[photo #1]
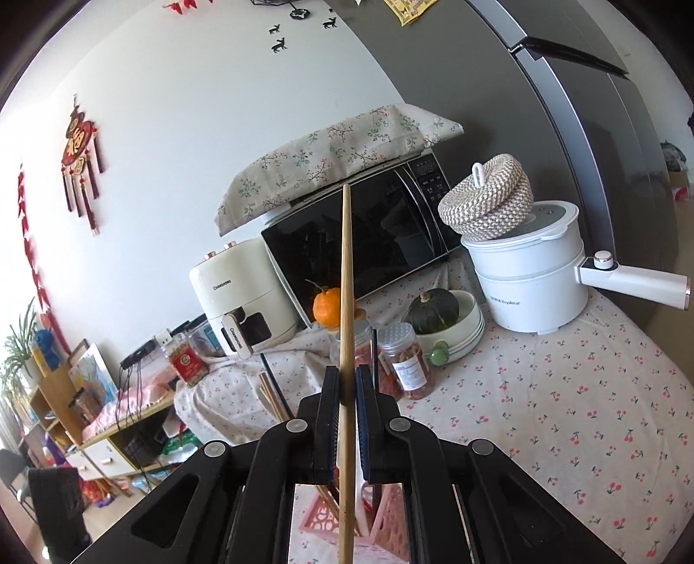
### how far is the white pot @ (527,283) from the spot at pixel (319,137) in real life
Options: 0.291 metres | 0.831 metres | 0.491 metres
0.491 metres

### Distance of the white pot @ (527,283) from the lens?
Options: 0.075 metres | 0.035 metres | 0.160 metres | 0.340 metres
0.340 metres

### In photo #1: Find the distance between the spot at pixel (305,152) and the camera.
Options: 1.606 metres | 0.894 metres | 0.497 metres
0.497 metres

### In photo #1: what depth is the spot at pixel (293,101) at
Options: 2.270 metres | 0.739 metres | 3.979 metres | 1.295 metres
0.739 metres

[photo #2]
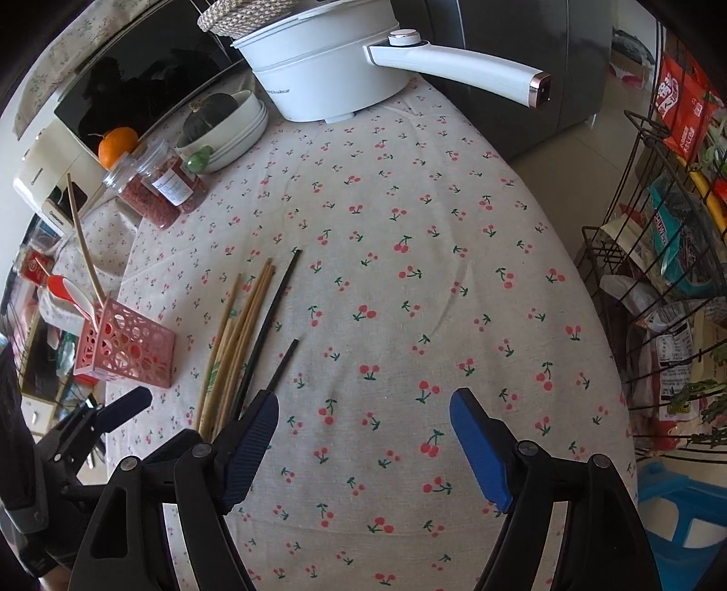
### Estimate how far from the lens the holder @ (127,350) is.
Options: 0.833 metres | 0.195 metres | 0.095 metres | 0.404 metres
0.195 metres

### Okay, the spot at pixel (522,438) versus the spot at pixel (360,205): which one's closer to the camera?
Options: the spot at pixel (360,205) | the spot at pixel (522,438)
the spot at pixel (522,438)

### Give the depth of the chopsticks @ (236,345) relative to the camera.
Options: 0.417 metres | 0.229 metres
0.229 metres

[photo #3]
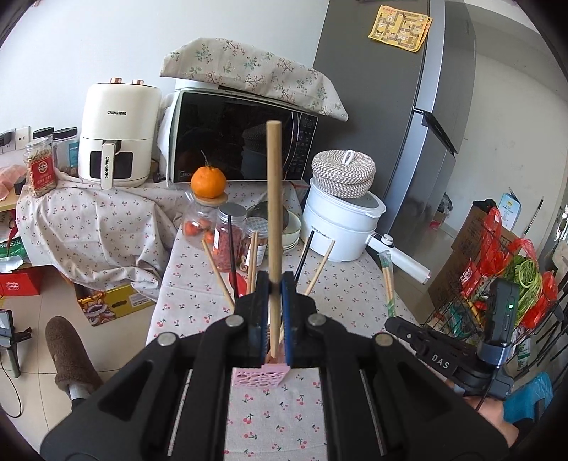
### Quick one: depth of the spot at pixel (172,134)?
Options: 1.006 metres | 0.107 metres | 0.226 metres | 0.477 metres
0.477 metres

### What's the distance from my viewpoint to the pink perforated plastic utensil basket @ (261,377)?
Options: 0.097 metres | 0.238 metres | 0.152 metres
0.238 metres

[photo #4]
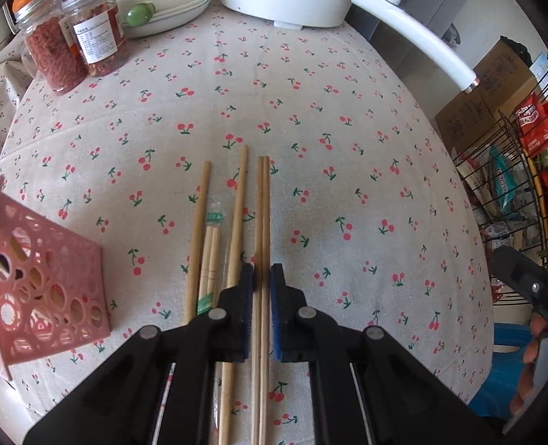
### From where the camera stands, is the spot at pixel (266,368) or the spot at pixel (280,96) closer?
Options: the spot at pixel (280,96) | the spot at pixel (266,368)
the spot at pixel (266,368)

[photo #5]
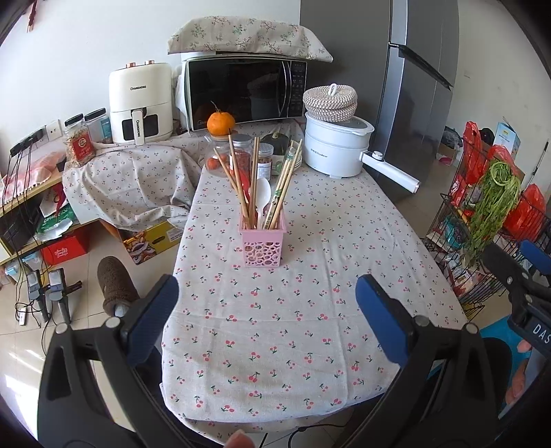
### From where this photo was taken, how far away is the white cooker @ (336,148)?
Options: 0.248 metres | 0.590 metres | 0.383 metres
0.590 metres

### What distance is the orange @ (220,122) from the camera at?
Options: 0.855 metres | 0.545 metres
0.545 metres

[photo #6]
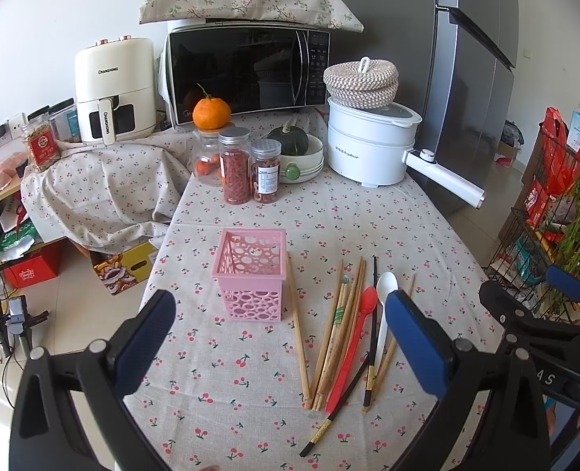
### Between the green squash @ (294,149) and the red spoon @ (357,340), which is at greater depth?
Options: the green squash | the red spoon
the green squash

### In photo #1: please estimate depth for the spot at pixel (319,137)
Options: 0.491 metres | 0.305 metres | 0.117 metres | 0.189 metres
0.491 metres

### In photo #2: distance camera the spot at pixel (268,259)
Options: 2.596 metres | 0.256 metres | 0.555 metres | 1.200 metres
0.256 metres

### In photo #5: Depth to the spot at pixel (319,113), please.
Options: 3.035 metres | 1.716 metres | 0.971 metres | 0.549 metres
0.549 metres

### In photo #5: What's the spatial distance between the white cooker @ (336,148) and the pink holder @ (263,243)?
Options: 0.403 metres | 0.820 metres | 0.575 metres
0.403 metres

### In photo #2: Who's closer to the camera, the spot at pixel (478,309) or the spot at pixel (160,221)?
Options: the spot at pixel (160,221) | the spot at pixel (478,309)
the spot at pixel (478,309)

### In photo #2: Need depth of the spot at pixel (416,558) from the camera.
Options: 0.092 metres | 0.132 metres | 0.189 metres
0.132 metres

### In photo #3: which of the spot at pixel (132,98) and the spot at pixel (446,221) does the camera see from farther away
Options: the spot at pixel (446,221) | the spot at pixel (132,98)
the spot at pixel (446,221)

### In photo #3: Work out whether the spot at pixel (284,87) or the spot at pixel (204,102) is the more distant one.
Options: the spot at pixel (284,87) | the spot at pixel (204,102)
the spot at pixel (284,87)

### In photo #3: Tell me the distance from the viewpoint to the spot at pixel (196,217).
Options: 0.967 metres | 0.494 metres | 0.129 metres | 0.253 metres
0.494 metres

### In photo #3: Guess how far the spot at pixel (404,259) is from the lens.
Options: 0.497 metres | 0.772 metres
0.497 metres

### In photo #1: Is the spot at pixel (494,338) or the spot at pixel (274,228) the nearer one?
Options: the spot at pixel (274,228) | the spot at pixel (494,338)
the spot at pixel (494,338)

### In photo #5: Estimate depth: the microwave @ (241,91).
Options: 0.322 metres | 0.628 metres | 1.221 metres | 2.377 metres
0.628 metres

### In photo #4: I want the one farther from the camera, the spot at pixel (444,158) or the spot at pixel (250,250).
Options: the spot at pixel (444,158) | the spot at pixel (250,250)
the spot at pixel (444,158)

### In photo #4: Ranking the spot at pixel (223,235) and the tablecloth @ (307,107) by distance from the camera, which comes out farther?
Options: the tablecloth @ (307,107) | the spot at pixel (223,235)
the tablecloth @ (307,107)

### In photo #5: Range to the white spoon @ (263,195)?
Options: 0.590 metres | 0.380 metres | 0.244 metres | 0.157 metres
0.380 metres

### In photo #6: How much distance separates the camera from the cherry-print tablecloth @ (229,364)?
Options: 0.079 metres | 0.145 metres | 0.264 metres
0.264 metres

